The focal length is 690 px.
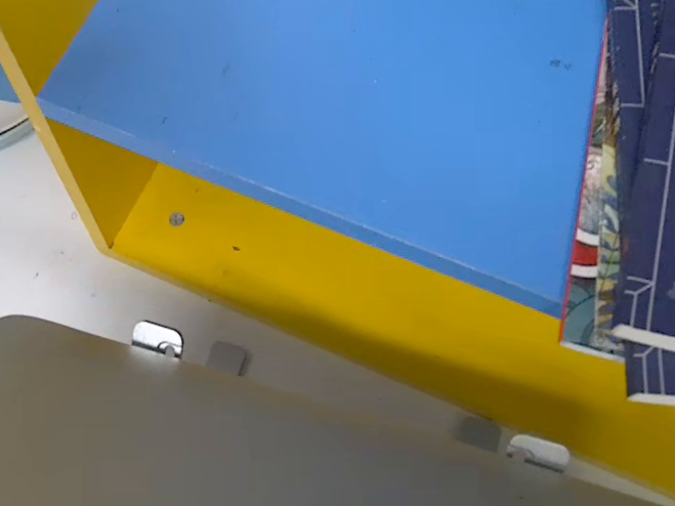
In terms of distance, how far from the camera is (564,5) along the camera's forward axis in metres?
0.370

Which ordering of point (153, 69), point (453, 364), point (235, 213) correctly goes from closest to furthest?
point (153, 69) → point (453, 364) → point (235, 213)

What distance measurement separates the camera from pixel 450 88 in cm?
34.3

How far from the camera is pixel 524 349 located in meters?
0.428

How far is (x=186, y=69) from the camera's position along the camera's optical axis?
0.340 meters

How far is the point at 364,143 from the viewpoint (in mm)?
326

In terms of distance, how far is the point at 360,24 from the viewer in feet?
1.178

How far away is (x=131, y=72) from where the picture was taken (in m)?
0.337

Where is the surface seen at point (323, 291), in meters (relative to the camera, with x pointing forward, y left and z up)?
(0.442, 0.011, -0.024)

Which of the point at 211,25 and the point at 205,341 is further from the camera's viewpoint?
the point at 205,341

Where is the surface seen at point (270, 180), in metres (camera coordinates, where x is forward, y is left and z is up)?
(0.313, 0.031, 0.028)

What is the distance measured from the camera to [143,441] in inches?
8.51

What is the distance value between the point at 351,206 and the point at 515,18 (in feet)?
0.408

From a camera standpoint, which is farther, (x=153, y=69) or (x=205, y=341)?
(x=205, y=341)

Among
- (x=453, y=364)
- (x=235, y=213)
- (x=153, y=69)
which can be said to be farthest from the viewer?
(x=235, y=213)

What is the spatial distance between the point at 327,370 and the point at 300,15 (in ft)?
0.609

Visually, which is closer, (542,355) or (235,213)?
(542,355)

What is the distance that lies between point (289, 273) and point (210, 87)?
141 mm

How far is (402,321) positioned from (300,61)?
0.531 feet

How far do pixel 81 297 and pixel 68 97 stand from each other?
0.510ft

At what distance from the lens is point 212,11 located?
14.11 inches

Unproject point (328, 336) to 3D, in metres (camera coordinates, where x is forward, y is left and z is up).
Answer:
(0.431, 0.007, -0.050)

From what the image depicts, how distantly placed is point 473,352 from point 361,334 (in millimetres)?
68
